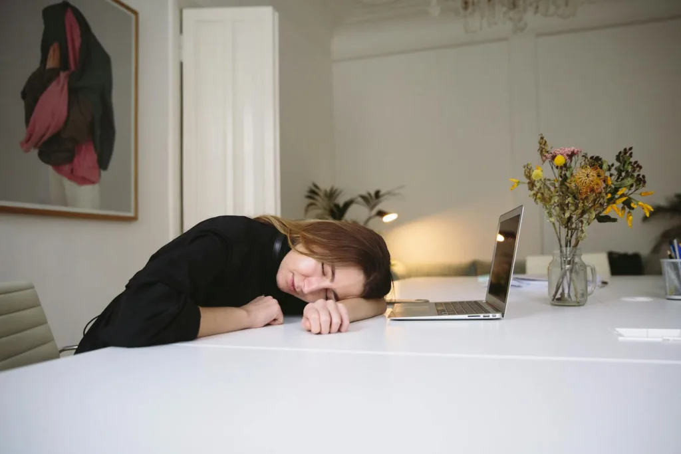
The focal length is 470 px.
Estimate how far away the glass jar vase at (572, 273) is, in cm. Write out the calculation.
Opposite edges: (572, 247), (572, 306)
True size ≈ 18.1 cm
Size in the image = 306 - 247 = 59 px
Depth = focal length × true size / size in the image = 470 × 18.1 / 59 = 144.2 cm
